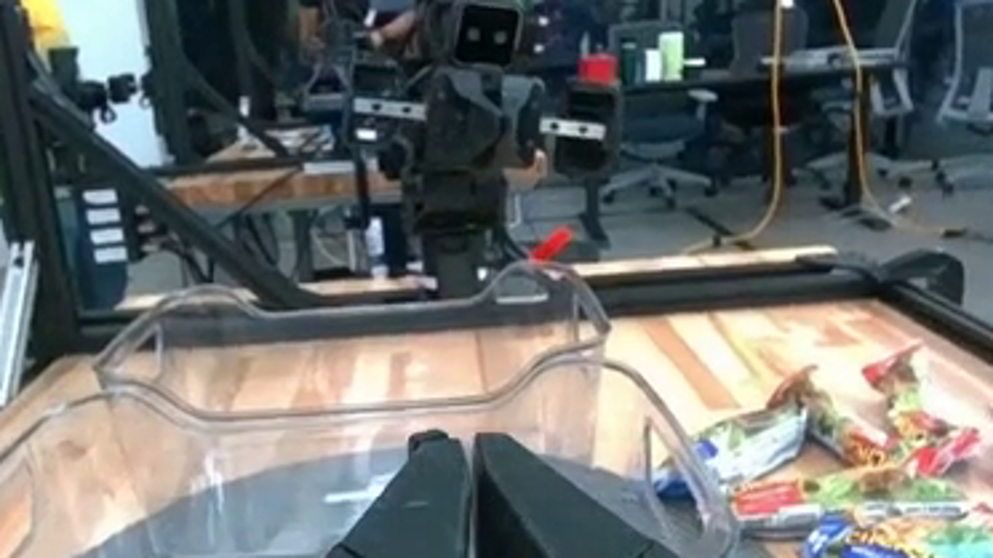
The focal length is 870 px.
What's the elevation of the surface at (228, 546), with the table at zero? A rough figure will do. 0 millimeters
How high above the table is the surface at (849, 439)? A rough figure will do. 17 millimeters
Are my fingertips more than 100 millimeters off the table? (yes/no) yes
